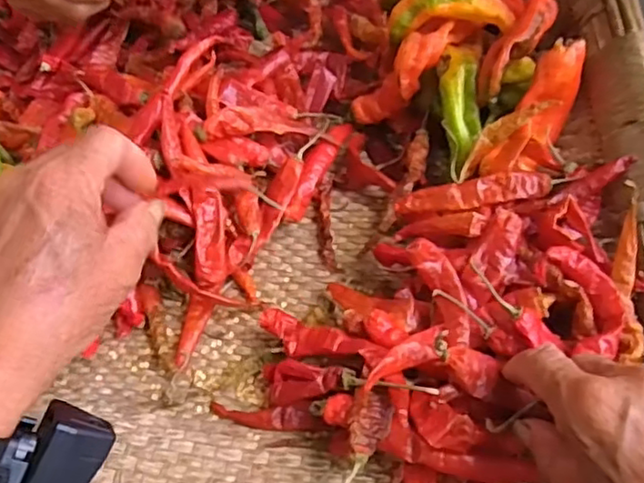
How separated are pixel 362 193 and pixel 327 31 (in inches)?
6.61

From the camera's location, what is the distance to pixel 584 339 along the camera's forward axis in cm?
32.3

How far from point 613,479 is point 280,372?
184 mm

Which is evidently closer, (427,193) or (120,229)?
(120,229)

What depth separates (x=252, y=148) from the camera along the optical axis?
42.5 centimetres

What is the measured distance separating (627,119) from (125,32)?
0.406 m

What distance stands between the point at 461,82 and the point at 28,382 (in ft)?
1.032

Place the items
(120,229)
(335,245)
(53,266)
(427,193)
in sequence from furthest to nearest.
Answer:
(335,245), (427,193), (120,229), (53,266)

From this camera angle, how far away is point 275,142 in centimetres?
44.5

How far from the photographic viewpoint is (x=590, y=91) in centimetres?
42.0

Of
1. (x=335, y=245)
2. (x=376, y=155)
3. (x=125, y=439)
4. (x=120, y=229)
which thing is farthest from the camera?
(x=376, y=155)

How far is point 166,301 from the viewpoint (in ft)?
1.348

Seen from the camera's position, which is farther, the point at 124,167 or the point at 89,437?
the point at 124,167

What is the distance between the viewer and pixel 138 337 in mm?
398

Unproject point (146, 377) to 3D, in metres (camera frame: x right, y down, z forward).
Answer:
(-0.107, 0.084, 0.384)

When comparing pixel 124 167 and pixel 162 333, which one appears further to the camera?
pixel 162 333

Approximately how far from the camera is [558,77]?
399mm

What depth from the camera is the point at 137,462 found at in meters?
0.329

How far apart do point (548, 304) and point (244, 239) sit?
0.190 meters

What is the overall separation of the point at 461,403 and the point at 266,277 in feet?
0.530

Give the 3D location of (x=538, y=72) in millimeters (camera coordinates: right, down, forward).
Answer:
(139, -108, 402)

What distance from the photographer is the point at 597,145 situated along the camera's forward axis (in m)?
0.405

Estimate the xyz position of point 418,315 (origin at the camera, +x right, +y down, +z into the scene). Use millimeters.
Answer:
(56, 43, 360)
